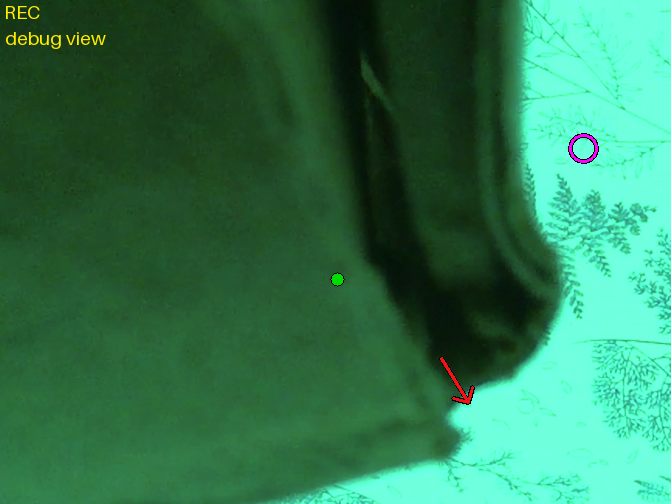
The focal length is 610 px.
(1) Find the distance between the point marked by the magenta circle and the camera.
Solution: 244 mm
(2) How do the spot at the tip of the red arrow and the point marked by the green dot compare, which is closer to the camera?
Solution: the point marked by the green dot
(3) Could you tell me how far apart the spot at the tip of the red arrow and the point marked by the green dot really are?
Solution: 164 mm
